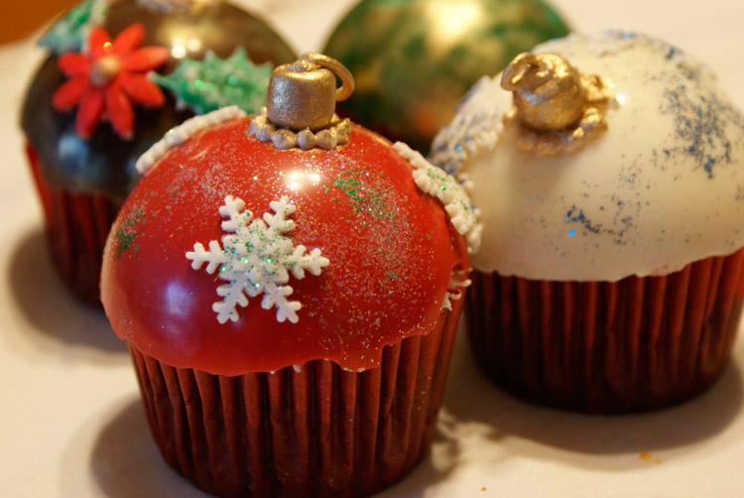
Width of the gold ornament topper at pixel [554, 104] please. (Unit: inches) Answer in a sentence.
A grasp on the gold ornament topper at pixel [554, 104] requires a jaw opening of about 0.8 in.
Width of the white snowflake decoration at pixel [256, 260] please. (Unit: inches) Answer in a sentence.
A grasp on the white snowflake decoration at pixel [256, 260] requires a jaw opening of about 1.0 in.
Estimate how far from the lens the gold ornament topper at pixel [554, 104] is. (Unit: inches) Answer in a sentence.
From the viewpoint of this photo, the gold ornament topper at pixel [554, 104] is 12.1 in away.
